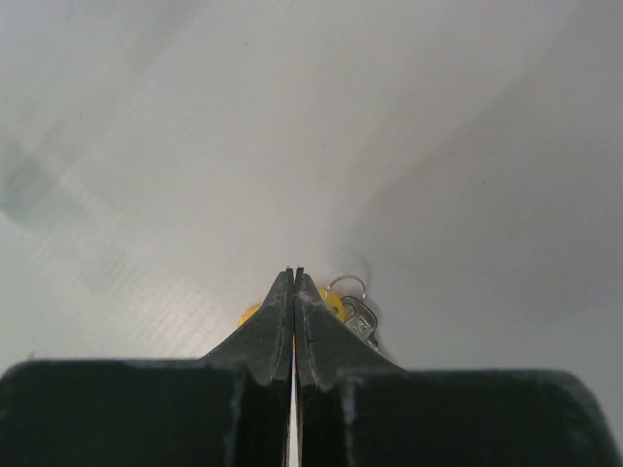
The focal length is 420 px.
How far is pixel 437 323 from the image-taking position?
0.177 meters

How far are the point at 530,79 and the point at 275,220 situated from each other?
0.121 m

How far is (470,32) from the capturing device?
7.01 inches

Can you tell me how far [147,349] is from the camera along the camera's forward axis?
0.647ft

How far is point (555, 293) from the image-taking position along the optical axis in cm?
17.0

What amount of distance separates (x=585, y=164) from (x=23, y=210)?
0.261 metres

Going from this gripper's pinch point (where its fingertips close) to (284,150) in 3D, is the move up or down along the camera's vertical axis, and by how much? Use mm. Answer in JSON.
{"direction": "up", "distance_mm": 54}

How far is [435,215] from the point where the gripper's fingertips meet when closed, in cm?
7.0

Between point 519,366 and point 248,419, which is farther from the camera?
point 519,366

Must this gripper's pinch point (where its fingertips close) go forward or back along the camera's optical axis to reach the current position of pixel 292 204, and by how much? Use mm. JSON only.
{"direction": "forward", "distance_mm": 38}

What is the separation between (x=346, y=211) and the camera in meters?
0.184

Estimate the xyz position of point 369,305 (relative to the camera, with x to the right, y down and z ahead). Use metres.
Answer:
(0.025, 0.031, 0.181)

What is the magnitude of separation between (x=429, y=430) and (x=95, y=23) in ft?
0.793

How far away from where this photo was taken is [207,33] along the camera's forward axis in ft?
0.643

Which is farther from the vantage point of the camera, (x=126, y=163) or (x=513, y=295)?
(x=126, y=163)

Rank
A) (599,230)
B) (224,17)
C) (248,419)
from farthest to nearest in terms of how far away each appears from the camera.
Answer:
1. (224,17)
2. (599,230)
3. (248,419)

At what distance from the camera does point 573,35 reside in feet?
0.564

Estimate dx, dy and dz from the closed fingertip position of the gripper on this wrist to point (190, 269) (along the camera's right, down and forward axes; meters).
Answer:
(-0.050, 0.000, 0.045)

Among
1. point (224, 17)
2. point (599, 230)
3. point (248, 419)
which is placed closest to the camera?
point (248, 419)

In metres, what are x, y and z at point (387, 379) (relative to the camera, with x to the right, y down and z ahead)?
(0.006, 0.011, 0.033)

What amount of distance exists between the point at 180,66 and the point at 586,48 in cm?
17.5

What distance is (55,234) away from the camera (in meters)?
0.206

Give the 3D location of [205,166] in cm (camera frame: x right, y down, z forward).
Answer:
(-4.9, -3.1, 19.4)

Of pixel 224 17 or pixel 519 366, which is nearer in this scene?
pixel 519 366

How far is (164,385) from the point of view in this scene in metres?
0.032

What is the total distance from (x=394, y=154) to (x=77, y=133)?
0.156 m

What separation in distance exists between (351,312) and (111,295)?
0.116 meters
